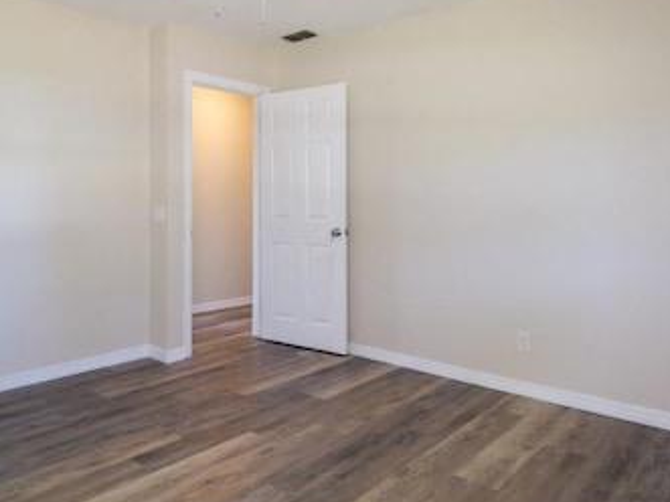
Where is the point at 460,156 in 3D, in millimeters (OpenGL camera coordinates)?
(777, 623, -3878)

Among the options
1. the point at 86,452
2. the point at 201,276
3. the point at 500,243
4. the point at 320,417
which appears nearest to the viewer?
the point at 86,452

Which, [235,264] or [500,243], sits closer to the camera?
[500,243]

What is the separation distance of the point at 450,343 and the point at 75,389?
7.95ft

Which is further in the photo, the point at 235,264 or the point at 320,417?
the point at 235,264

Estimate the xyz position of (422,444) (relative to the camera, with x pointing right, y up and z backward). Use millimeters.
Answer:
(383, -917, -2941)

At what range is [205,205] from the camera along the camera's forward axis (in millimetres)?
5883

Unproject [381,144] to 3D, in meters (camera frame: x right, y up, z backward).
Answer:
(0.31, 0.78, -4.20)

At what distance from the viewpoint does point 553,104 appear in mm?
3547

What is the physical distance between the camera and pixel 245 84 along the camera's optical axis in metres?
4.40

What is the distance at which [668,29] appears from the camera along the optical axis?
320 cm

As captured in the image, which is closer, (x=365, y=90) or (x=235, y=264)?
(x=365, y=90)

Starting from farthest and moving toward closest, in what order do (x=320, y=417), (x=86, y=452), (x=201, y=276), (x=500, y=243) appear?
(x=201, y=276)
(x=500, y=243)
(x=320, y=417)
(x=86, y=452)

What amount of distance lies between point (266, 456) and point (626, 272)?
2.15m

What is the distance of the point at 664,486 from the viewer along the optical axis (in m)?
2.72

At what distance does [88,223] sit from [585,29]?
3.23 m

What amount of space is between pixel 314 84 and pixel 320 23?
55cm

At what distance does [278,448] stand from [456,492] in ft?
2.58

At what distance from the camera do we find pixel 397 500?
2394 mm

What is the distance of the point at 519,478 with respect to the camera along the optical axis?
2675mm

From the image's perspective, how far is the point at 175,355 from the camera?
4.00 meters

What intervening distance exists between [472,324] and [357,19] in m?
2.20

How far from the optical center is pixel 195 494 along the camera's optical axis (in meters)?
2.27
